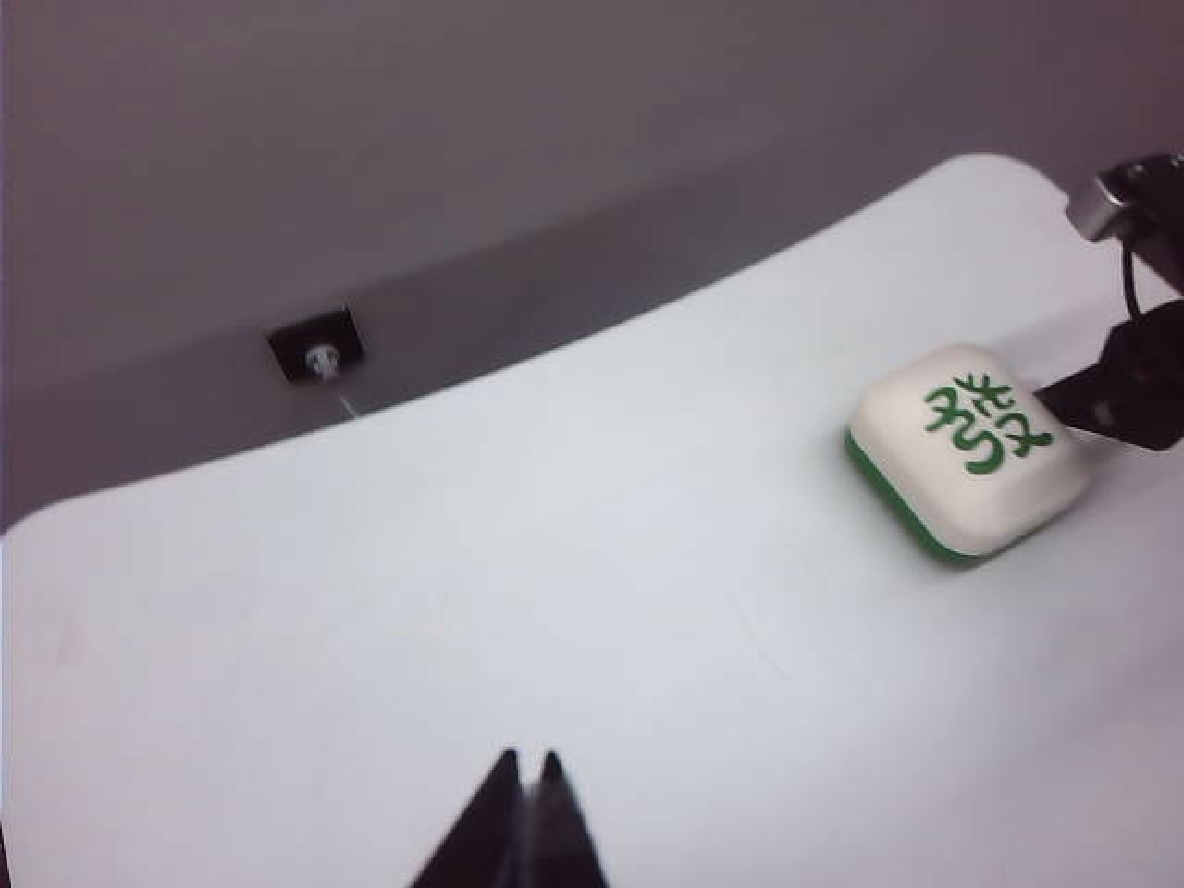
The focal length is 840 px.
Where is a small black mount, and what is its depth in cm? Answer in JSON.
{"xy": [319, 346], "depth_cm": 90.5}
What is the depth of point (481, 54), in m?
0.73
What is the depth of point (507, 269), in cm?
95.5
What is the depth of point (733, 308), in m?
0.55
